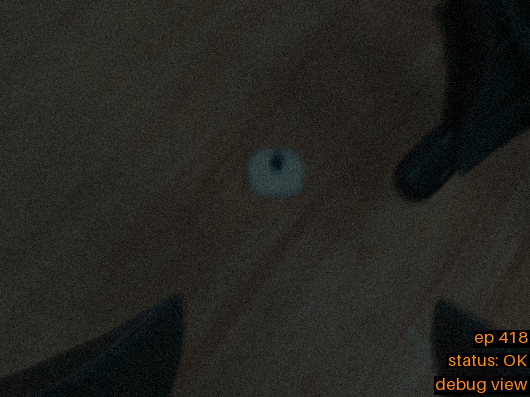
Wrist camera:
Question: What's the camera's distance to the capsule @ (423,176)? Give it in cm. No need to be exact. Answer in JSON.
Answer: {"result_cm": 35}

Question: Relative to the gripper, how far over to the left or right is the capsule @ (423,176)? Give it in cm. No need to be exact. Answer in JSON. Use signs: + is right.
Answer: {"right_cm": 8}

